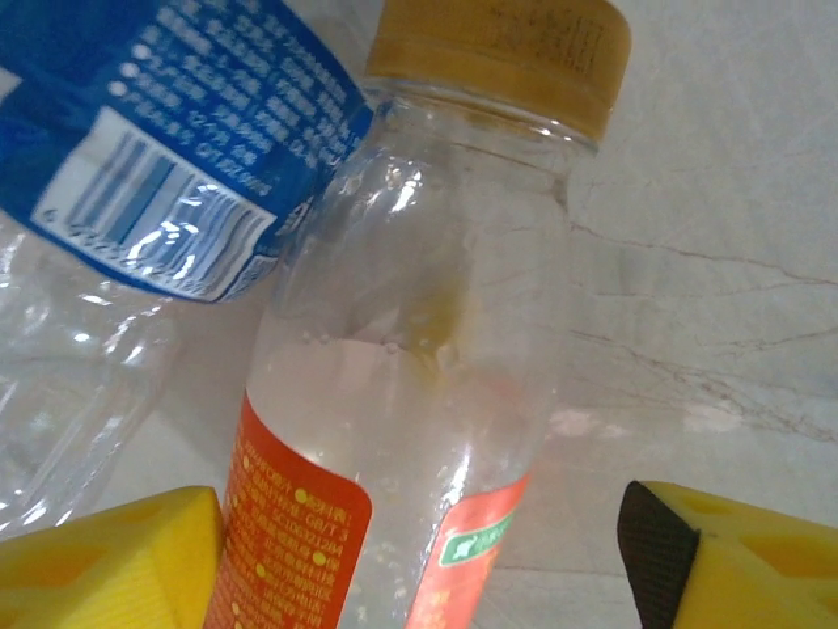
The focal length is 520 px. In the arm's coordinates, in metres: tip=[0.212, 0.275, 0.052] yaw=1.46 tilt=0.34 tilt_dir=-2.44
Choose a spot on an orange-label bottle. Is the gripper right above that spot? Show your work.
Orange-label bottle: at (393, 433)
Going straight down, the gripper lands at: (421, 510)
Error right in the image ≈ -0.003 m
Error up in the image ≈ 0.019 m
Image right, in the arm's axes = (cos(yaw), sin(yaw)) = (cos(1.46), sin(1.46)) = (0.111, 0.994)
Image up, in the arm's axes = (-sin(yaw), cos(yaw)) = (-0.994, 0.111)
Move = error right · image right + error up · image up = -0.003 · (0.111, 0.994) + 0.019 · (-0.994, 0.111) = (-0.019, -0.001) m
Target = tip + move = (0.212, 0.275) + (-0.019, -0.001) = (0.193, 0.274) m
Distance to move = √((-0.019)² + (-0.001)²) = 0.019 m
Lined up (within 0.02 m)? 0.019 < 0.02, so yes
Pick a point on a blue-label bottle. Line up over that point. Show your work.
Blue-label bottle: at (170, 144)
Going straight down, the gripper lands at: (421, 510)
Error right in the image ≈ -0.031 m
Error up in the image ≈ 0.063 m
Image right, in the arm's axes = (cos(yaw), sin(yaw)) = (cos(1.46), sin(1.46)) = (0.111, 0.994)
Image up, in the arm's axes = (-sin(yaw), cos(yaw)) = (-0.994, 0.111)
Move = error right · image right + error up · image up = -0.031 · (0.111, 0.994) + 0.063 · (-0.994, 0.111) = (-0.066, -0.024) m
Target = tip + move = (0.212, 0.275) + (-0.066, -0.024) = (0.146, 0.251) m
Distance to move = √((-0.066)² + (-0.024)²) = 0.070 m
Already lined up (within 0.02 m)? 0.070 ≥ 0.02, so no
